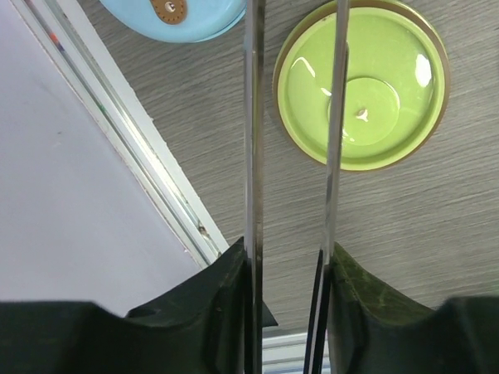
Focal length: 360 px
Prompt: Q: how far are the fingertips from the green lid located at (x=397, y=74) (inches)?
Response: ~5.5 in

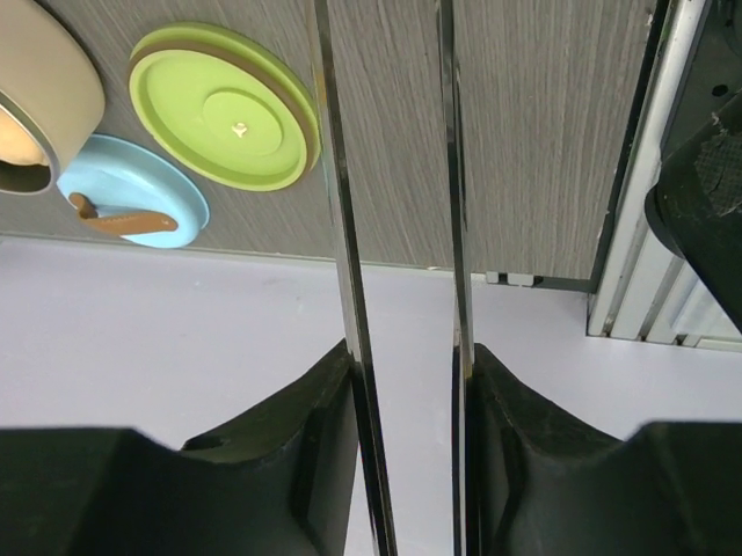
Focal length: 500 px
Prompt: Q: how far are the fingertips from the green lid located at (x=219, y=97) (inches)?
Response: ~8.1 in

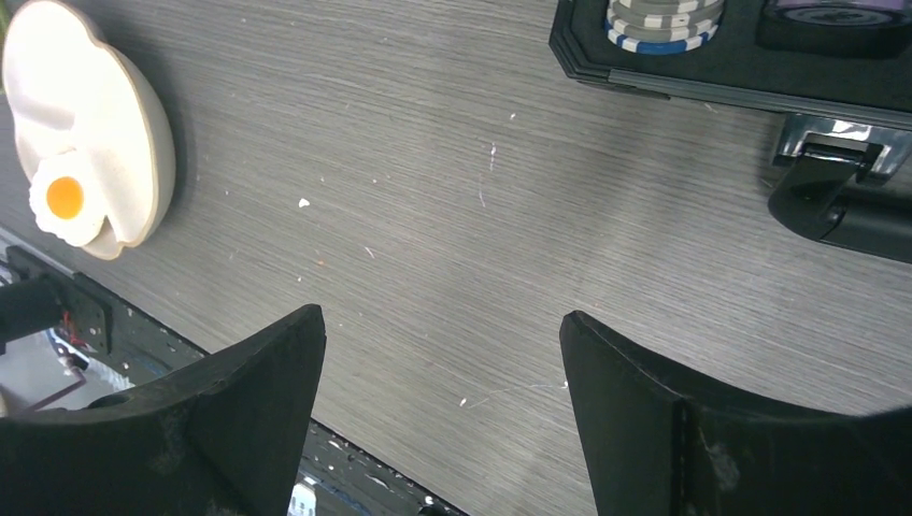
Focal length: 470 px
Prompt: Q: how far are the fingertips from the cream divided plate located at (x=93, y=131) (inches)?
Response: ~16.0 in

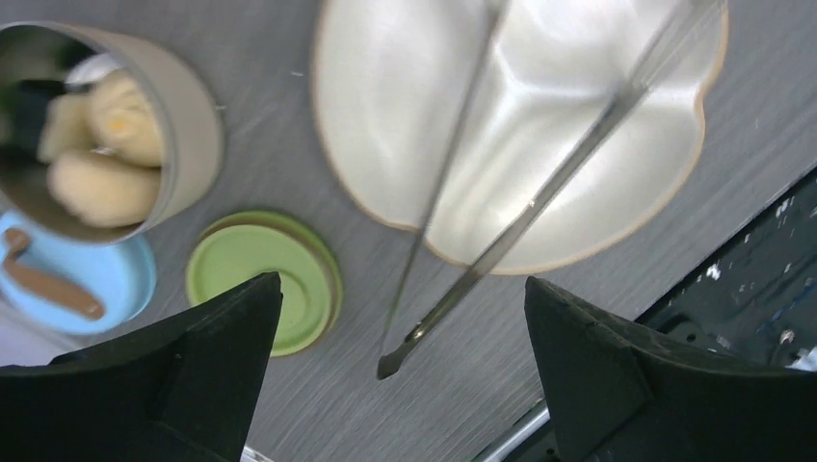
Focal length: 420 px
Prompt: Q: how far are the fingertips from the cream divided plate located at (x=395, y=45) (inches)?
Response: ~5.4 in

